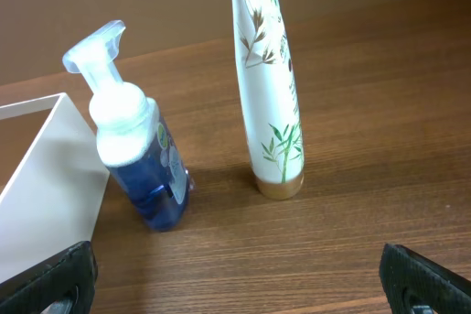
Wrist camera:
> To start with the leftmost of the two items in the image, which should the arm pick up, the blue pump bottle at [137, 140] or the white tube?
The blue pump bottle
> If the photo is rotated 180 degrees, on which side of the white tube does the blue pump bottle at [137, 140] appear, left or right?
Right
